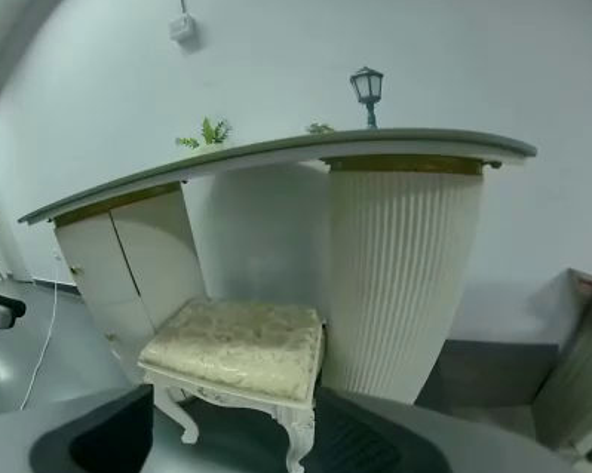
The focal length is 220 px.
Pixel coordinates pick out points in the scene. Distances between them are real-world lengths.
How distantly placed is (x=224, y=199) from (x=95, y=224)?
54.4 cm

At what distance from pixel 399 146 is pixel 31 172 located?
239.5cm

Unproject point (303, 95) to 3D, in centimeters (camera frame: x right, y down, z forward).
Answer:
(4.5, -47.5, 74.0)

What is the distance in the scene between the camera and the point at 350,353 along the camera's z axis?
1.514ft

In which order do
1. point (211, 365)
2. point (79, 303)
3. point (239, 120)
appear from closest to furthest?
1. point (211, 365)
2. point (239, 120)
3. point (79, 303)

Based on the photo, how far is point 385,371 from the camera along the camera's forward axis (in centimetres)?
43.2

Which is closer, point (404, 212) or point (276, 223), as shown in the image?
point (404, 212)

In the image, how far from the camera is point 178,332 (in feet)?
1.346

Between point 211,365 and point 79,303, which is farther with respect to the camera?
point 79,303

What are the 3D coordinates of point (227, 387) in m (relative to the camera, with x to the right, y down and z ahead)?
(-0.104, 0.254, 0.311)

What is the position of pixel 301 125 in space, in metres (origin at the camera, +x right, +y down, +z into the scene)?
(0.032, -0.379, 0.769)

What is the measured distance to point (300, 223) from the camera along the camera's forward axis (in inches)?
33.53

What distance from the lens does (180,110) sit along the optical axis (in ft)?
2.628

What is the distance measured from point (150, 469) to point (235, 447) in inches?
11.30

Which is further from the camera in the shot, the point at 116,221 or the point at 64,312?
the point at 64,312

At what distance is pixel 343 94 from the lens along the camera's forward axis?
721 mm

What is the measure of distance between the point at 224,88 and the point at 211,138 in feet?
0.687

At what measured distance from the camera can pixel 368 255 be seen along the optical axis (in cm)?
38.9

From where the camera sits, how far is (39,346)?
2.329 feet

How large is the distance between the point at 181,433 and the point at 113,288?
55.0cm

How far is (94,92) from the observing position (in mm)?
806

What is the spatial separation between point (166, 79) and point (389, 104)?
2.751ft

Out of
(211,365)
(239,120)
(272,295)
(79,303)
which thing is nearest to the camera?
(211,365)
